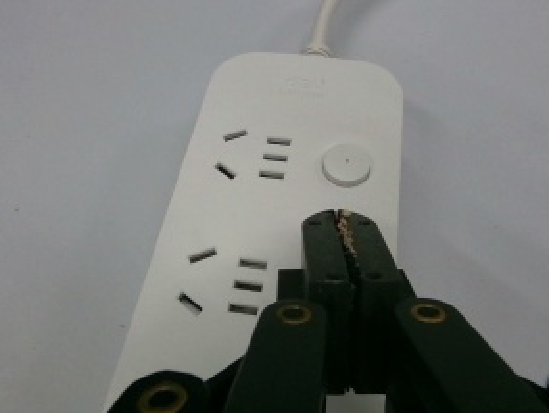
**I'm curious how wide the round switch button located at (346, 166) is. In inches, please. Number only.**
0.6

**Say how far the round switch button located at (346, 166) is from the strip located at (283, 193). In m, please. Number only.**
0.021

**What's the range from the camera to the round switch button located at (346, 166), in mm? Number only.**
125

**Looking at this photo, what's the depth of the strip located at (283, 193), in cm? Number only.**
12.3

